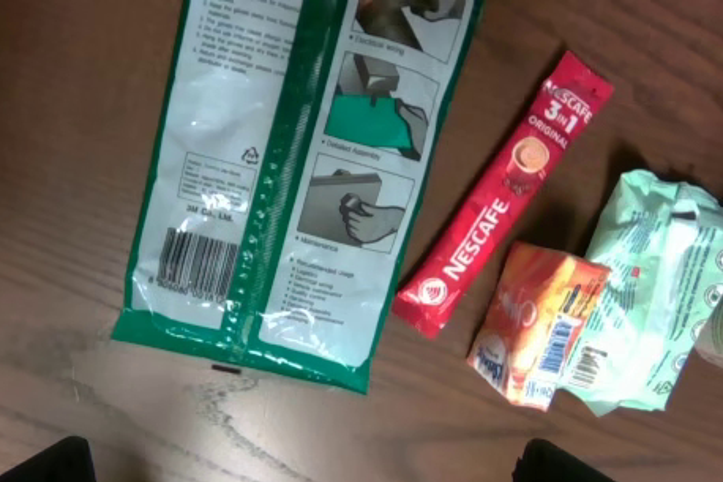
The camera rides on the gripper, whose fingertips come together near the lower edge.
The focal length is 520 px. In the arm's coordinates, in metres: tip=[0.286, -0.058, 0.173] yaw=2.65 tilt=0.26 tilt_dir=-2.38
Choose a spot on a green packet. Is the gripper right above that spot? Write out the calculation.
Green packet: pixel (313, 81)
Spot straight below the gripper: (272, 282)
Gap right in the picture ≈ 0.019 m
Gap up in the picture ≈ 0.095 m
Picture right, in the arm's axes = (cos(yaw), sin(yaw)) = (cos(2.65), sin(2.65)) = (-0.882, 0.472)
Picture up, in the arm's axes = (-sin(yaw), cos(yaw)) = (-0.472, -0.882)
Move = gap right × picture right + gap up × picture up = 0.019 × (-0.882, 0.472) + 0.095 × (-0.472, -0.882) = (-0.062, -0.075) m
New position = tip + move = (0.286, -0.058) + (-0.062, -0.075) = (0.224, -0.133) m
Length of the move = √((-0.062)² + (-0.075)²) = 0.097 m
Lined up (within 0.02 m)? 0.097 ≥ 0.02, so no
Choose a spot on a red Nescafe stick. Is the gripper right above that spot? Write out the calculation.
Red Nescafe stick: pixel (575, 92)
Spot straight below the gripper: (272, 282)
Gap right in the picture ≈ 0.150 m
Gap up in the picture ≈ 0.095 m
Picture right, in the arm's axes = (cos(yaw), sin(yaw)) = (cos(2.65), sin(2.65)) = (-0.882, 0.472)
Picture up, in the arm's axes = (-sin(yaw), cos(yaw)) = (-0.472, -0.882)
Move = gap right × picture right + gap up × picture up = 0.150 × (-0.882, 0.472) + 0.095 × (-0.472, -0.882) = (-0.177, -0.013) m
New position = tip + move = (0.286, -0.058) + (-0.177, -0.013) = (0.109, -0.071) m
Length of the move = √((-0.177)² + (-0.013)²) = 0.177 m
Lined up (within 0.02 m)? 0.177 ≥ 0.02, so no
